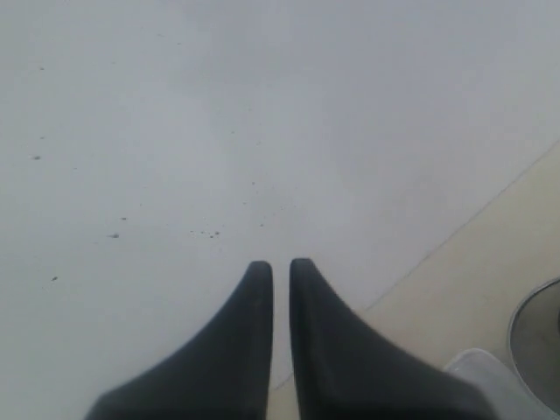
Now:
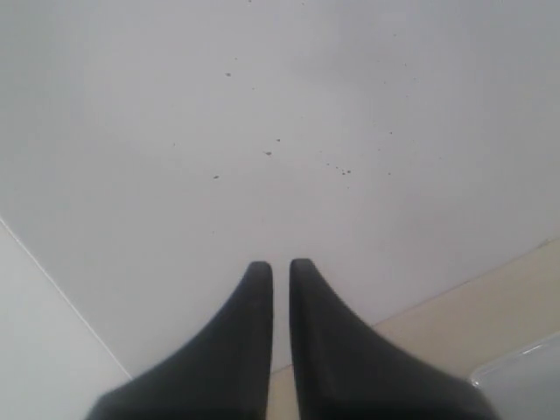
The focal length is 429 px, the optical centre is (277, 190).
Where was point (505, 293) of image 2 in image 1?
[399, 317]
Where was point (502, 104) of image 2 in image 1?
[356, 132]
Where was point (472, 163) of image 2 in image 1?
[341, 195]
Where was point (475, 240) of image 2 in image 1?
[361, 269]
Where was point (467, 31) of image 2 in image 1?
[305, 66]
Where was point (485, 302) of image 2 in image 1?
[382, 331]
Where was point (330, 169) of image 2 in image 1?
[192, 236]
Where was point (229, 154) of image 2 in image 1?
[61, 249]
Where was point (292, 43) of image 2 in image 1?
[110, 108]
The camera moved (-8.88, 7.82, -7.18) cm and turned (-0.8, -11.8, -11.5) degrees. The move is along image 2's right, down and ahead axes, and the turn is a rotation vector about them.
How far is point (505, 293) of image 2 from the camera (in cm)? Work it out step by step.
Same point in image 1: (399, 317)
Lens distortion: small
Without the rotation = (399, 317) rotated by (0.8, 11.8, 11.5) degrees = (470, 353)
Parallax in y = 353 - 293 = 60 px
Pixels from centre = 353 - 190 = 163 px
Depth = (focal length * move down - pixels from centre * move ahead) / parallax = (429 * 7.82 - 163 * (-7.18)) / 60 = (3354.78 - (-1170.34)) / 60 = 4525.12 / 60 = 75.4 cm
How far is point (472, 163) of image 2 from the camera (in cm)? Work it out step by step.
Same point in image 1: (341, 195)
Lens distortion: small
Without the rotation = (341, 195) rotated by (0.8, 11.8, 11.5) degrees = (433, 212)
Parallax in y = 212 - 163 = 49 px
Pixels from centre = 212 - 190 = 22 px
Depth = (focal length * move down - pixels from centre * move ahead) / parallax = (429 * 7.82 - 22 * (-7.18)) / 49 = (3354.78 - (-157.96)) / 49 = 3512.74 / 49 = 71.7 cm
